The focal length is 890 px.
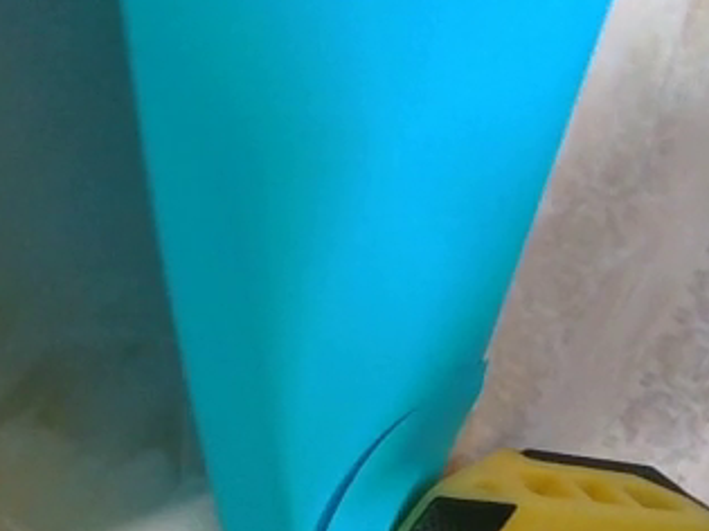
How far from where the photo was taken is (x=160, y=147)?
0.072m

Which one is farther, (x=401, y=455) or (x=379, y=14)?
(x=401, y=455)

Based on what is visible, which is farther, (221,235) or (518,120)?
(518,120)

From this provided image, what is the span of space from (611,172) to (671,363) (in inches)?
5.36

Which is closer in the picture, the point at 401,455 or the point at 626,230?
the point at 401,455

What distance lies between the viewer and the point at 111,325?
3.18 inches

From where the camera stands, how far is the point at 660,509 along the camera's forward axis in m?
0.168

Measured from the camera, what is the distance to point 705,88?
0.608 feet

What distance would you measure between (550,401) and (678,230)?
54 millimetres

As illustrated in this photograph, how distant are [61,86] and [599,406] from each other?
0.198m

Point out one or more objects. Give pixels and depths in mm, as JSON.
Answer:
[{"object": "paper", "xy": [368, 102], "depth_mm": 90}]

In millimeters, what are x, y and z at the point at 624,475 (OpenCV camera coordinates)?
(53, 42, 177)

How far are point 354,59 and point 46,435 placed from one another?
4.6 centimetres

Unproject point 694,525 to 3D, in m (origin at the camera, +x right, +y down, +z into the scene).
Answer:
(0.062, 0.048, 0.165)

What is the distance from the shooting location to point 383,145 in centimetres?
9.5

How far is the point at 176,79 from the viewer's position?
0.229 ft

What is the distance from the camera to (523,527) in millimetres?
153

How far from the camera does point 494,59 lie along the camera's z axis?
4.20 inches
